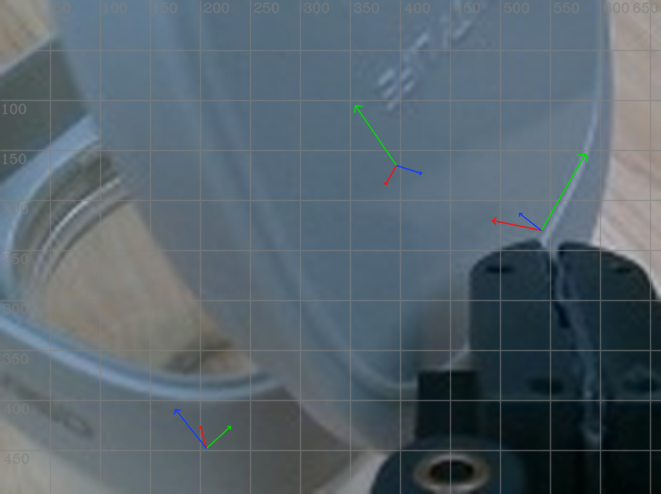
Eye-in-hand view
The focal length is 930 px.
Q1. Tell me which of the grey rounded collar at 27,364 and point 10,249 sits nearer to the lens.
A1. The grey rounded collar at 27,364.

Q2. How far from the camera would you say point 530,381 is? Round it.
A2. 3 inches.

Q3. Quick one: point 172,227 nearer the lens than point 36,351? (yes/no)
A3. Yes.

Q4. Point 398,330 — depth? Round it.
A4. 4 inches.

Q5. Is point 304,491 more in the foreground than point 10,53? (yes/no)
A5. Yes.

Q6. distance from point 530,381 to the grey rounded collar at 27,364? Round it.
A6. 3 inches.

